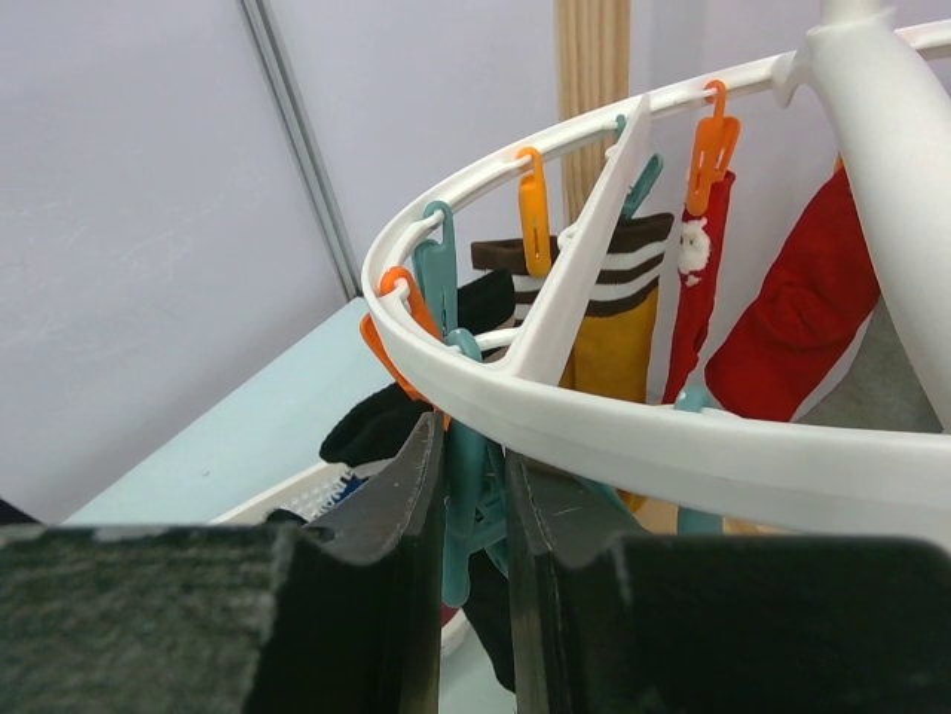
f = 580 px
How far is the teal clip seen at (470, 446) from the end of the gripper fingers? 0.017 m
